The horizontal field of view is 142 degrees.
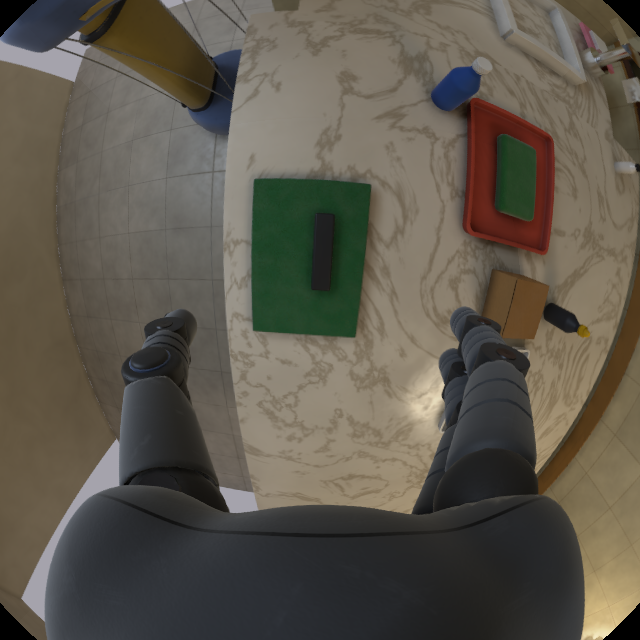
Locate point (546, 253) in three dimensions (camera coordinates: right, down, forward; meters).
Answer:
(0.631, -0.185, 0.504)

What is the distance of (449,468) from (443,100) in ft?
2.056

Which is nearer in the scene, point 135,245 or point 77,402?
point 135,245

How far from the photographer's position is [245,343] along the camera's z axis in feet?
2.015

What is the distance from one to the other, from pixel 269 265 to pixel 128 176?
1595 mm

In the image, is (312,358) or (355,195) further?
(312,358)

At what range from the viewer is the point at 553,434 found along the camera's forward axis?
2.594 ft

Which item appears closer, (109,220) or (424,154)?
(424,154)

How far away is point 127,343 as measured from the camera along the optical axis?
5.434 ft

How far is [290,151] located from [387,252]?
0.299 m

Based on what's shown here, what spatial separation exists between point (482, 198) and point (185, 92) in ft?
4.047

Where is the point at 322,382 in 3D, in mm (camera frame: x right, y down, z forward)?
(6, 162, 652)

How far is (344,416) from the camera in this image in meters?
0.696

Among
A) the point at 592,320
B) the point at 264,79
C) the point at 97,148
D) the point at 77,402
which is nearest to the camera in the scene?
the point at 264,79

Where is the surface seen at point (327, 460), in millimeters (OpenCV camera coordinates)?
(25, 471, 775)

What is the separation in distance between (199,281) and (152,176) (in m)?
0.783

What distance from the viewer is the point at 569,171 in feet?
1.323

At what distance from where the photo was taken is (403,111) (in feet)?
1.333

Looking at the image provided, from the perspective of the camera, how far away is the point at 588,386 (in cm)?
69.0

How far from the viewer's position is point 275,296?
550 millimetres

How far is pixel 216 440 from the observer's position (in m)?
2.000

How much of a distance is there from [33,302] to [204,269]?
1639 millimetres

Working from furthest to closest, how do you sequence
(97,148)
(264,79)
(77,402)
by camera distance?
1. (77,402)
2. (97,148)
3. (264,79)
